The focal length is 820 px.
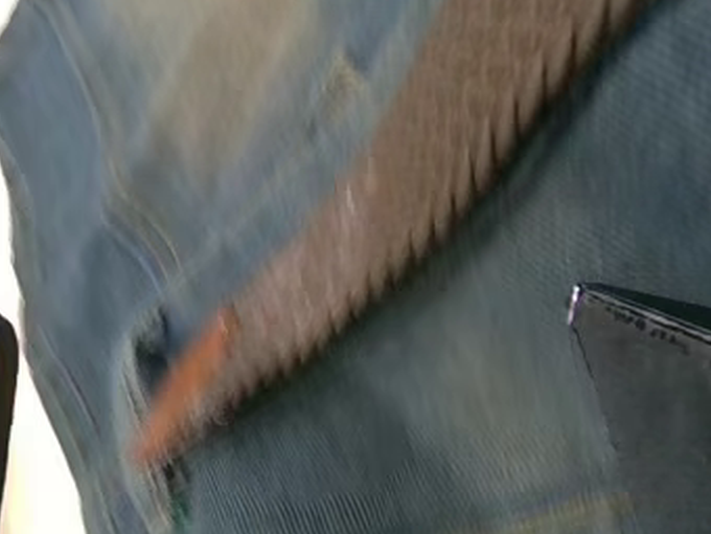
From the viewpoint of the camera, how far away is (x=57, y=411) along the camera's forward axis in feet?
0.867

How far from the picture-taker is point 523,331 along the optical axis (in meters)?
0.119

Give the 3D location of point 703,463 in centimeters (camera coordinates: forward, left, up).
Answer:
(8.2, -3.2, -1.8)

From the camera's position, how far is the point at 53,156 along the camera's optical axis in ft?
0.973

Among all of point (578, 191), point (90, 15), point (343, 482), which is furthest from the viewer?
point (90, 15)

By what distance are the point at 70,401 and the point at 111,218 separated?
0.061 meters

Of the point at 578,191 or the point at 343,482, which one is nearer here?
the point at 578,191

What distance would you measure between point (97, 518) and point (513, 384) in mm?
154

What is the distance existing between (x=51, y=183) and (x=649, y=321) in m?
0.254

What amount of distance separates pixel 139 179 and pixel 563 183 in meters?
0.155

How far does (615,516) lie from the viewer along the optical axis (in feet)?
0.354

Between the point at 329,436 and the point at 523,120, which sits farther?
the point at 329,436

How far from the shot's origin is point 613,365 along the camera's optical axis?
96 mm

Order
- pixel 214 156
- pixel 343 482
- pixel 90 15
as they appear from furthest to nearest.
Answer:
1. pixel 90 15
2. pixel 214 156
3. pixel 343 482

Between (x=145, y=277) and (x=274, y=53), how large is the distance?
0.249 ft

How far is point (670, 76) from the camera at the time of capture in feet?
0.339

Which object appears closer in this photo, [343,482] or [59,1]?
[343,482]

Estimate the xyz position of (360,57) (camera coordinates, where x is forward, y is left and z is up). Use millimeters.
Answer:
(164, -1, 42)

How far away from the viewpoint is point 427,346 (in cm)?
13.1

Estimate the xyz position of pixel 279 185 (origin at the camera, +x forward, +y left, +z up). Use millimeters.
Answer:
(175, 17, 17)

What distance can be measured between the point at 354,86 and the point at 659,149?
72 mm

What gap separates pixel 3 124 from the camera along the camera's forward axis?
1.133 ft

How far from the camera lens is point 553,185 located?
114mm
